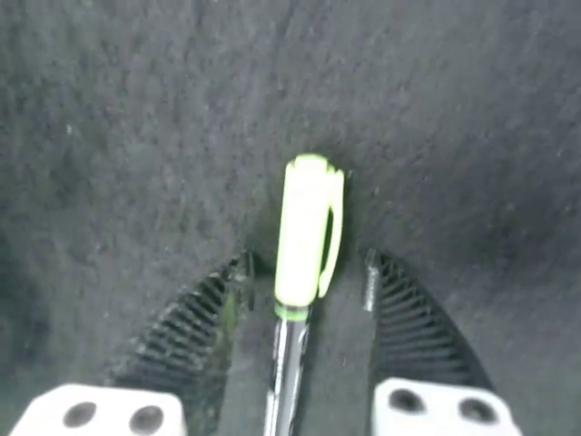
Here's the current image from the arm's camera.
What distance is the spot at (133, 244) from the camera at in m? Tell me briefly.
0.122 m from the camera.
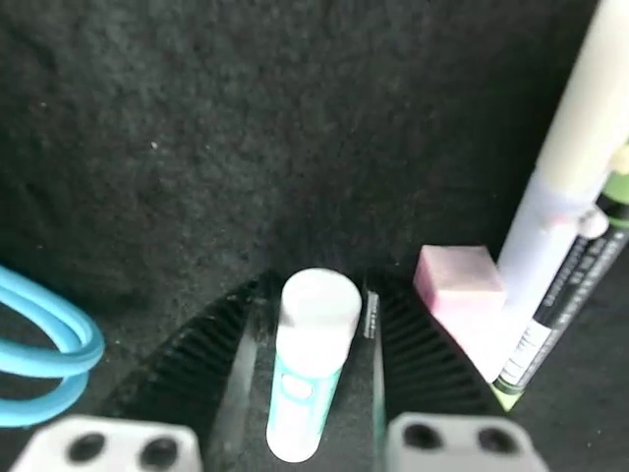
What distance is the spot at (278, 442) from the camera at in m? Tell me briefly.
0.152 m from the camera.
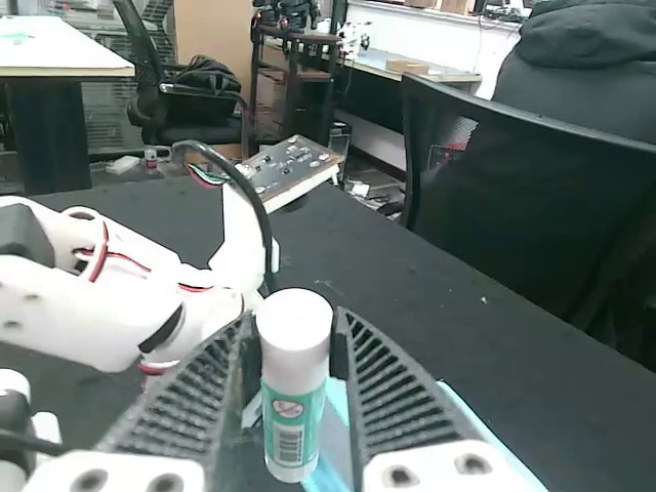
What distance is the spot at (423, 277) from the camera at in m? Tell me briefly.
0.523 m from the camera.
